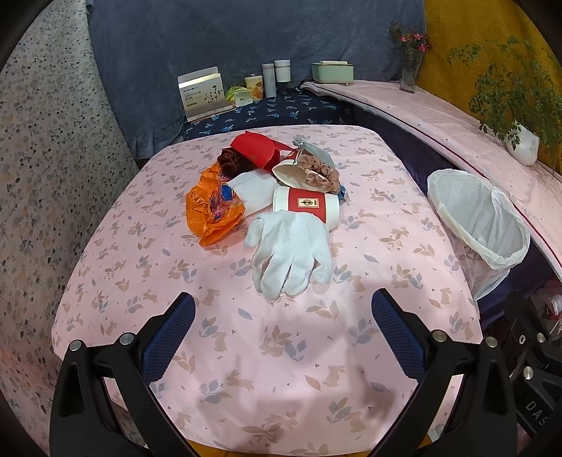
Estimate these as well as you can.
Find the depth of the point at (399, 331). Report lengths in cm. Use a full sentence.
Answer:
The point at (399, 331) lies at roughly 7.7 centimetres from the camera.
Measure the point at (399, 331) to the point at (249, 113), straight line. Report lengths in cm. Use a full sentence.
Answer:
As the crow flies, the point at (399, 331) to the point at (249, 113) is 90.9 centimetres.
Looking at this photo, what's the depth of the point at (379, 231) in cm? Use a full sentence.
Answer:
The point at (379, 231) appears at a camera distance of 28.5 centimetres.
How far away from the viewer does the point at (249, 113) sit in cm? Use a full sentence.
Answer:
The point at (249, 113) has a depth from the camera of 79.8 centimetres.
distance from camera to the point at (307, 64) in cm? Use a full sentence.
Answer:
The camera's distance to the point at (307, 64) comes out to 91.5 centimetres.
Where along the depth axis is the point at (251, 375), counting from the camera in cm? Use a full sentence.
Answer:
The point at (251, 375) has a depth from the camera of 17.6 centimetres.
